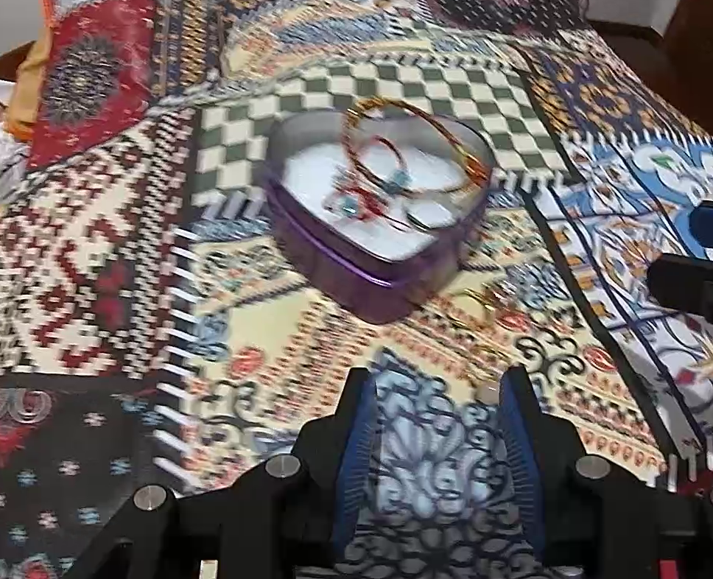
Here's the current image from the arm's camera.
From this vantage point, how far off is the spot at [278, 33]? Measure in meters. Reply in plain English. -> The spot at [278, 33] lies at roughly 0.381 m from the camera.
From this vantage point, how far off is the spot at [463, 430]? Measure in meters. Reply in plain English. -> The spot at [463, 430] lies at roughly 0.142 m from the camera.
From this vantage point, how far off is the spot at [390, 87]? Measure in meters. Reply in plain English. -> The spot at [390, 87] lies at roughly 0.253 m from the camera.
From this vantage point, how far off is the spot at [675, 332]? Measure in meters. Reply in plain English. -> The spot at [675, 332] lies at roughly 0.162 m from the camera.
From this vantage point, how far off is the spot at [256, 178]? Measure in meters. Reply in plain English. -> The spot at [256, 178] lies at roughly 0.214 m from the camera.
